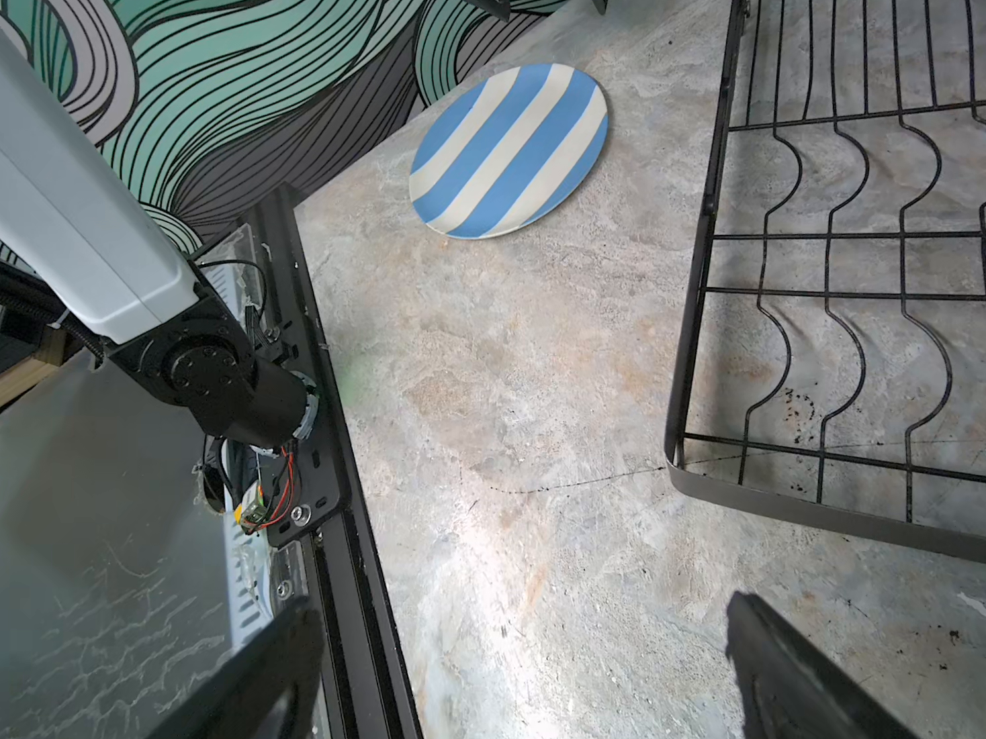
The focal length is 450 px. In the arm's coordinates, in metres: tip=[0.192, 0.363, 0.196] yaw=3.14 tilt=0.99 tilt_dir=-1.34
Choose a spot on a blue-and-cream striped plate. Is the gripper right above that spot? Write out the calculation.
Blue-and-cream striped plate: pixel (510, 147)
Where the gripper would land: (628, 623)
Error right in the picture ≈ -0.071 m
Error up in the picture ≈ 0.380 m
Picture right, in the arm's axes = (cos(yaw), sin(yaw)) = (cos(3.14), sin(3.14)) = (-1.000, 0.002)
Picture up, in the arm's axes = (-sin(yaw), cos(yaw)) = (-0.002, -1.000)
Move = error right × picture right + error up × picture up = -0.071 × (-1.000, 0.002) + 0.380 × (-0.002, -1.000) = (0.070, -0.380) m
Target = tip + move = (0.192, 0.363) + (0.070, -0.380) = (0.262, -0.017) m
Distance to move = √(0.070² + (-0.380)²) = 0.386 m
Lined up (within 0.02 m)? 0.386 ≥ 0.02, so no
